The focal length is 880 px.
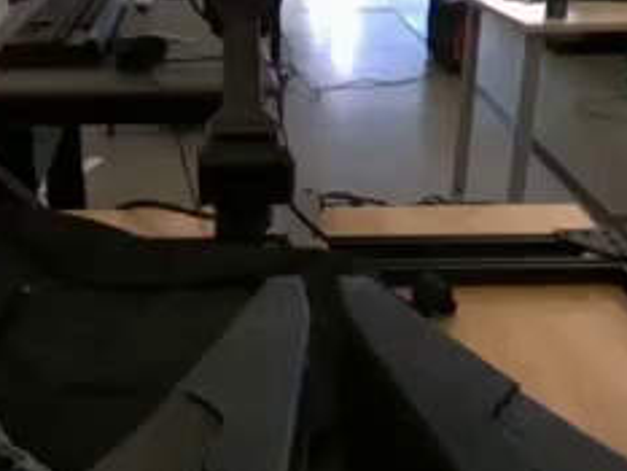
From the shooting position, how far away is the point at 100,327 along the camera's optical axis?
25.33 inches

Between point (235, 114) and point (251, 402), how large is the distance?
2.368ft

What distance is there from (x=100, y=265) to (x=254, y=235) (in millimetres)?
181

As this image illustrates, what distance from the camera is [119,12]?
3.789ft

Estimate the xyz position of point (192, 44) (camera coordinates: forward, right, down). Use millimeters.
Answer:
(1181, -169, -264)

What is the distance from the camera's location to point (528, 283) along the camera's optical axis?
88.1 cm

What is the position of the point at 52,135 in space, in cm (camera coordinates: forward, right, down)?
(117.2, -36.2, -13.7)

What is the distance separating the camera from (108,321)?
25.65 inches

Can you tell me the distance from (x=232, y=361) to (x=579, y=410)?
674 mm

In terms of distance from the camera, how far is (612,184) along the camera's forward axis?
3623 mm

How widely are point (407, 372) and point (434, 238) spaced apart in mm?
848

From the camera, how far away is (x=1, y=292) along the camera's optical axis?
0.65 metres

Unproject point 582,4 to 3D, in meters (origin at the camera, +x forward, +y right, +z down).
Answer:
(3.158, 0.947, -0.828)

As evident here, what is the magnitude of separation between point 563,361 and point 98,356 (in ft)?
1.28

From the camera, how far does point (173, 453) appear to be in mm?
64

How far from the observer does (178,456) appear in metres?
0.06

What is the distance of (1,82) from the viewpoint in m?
1.07
